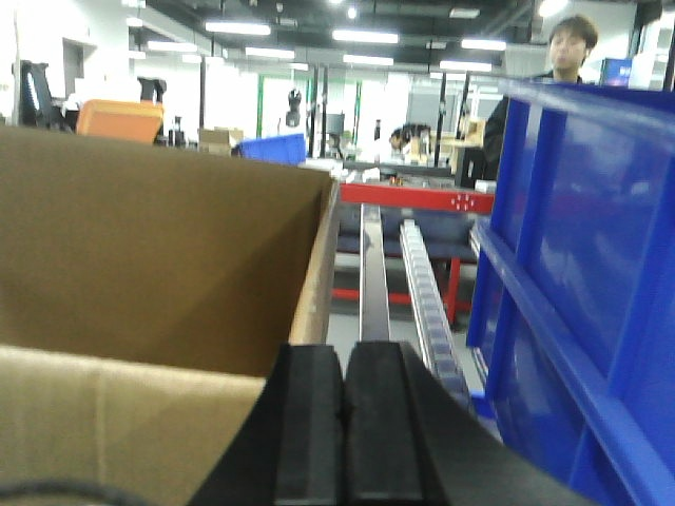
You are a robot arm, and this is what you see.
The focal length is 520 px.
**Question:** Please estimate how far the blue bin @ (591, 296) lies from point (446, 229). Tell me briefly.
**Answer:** Estimated: 770 mm.

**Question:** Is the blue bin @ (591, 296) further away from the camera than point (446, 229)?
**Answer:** No

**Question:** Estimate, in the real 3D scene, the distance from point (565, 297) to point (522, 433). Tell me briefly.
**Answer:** Roughly 161 mm.

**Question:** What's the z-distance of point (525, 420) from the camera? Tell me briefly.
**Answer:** Close to 474 mm.

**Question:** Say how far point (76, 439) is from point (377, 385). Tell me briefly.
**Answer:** My estimate is 100 mm.

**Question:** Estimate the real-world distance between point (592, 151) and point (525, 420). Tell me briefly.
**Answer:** The distance is about 247 mm.

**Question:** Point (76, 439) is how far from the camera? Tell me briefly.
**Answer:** Maybe 148 mm.

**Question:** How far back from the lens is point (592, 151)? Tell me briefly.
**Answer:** Maybe 370 mm.

